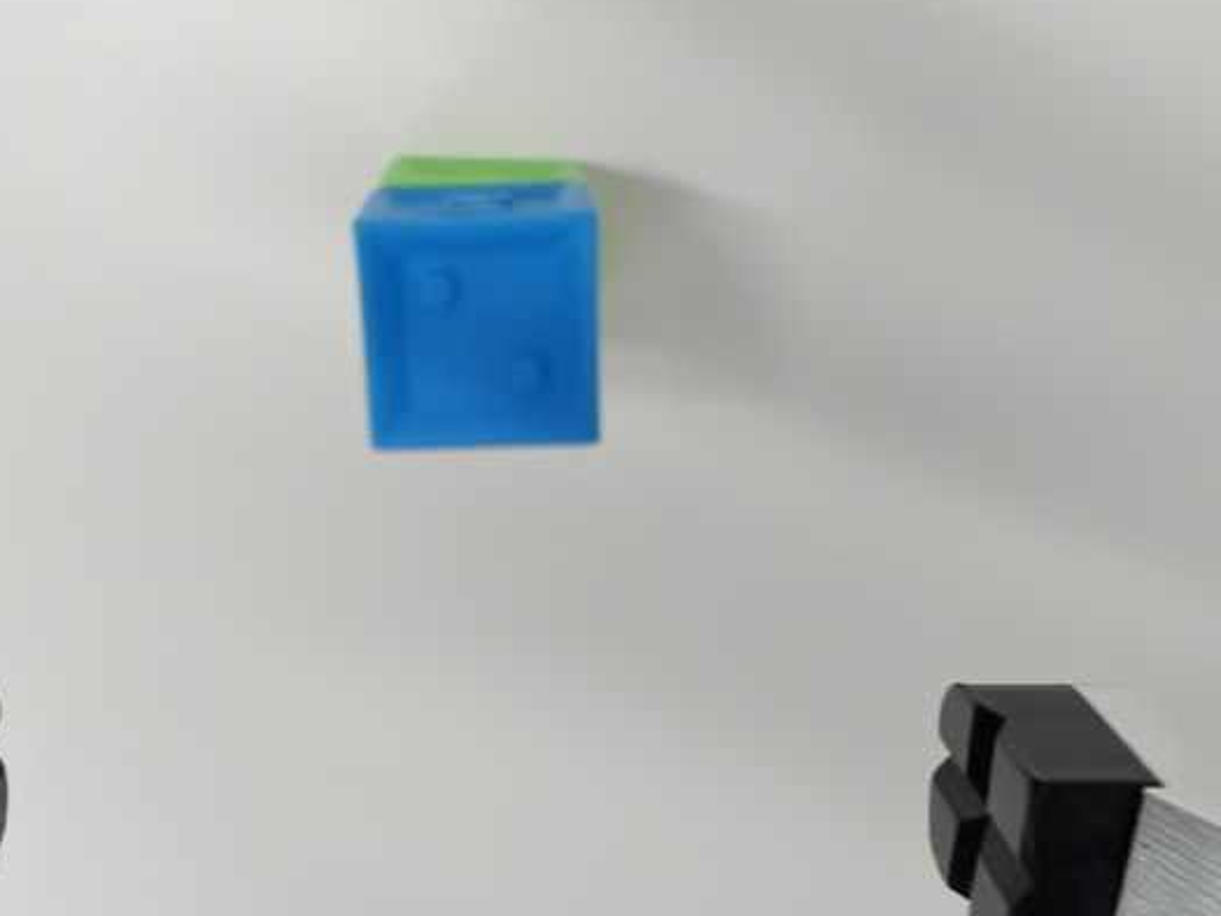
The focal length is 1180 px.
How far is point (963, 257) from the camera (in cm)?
36.3
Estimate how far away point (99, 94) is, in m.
0.352
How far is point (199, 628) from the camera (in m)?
0.400
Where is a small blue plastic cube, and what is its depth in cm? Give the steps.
Pixel: (478, 276)
Opposite edges: (364, 318), (595, 312)
Size in the image = √((595 - 364)² + (318 - 312)²) = 231 px
True size ≈ 5.1 cm
Distance from the camera = focal length × true size / size in the image = 1180 × 5.1 / 231 = 26.1 cm
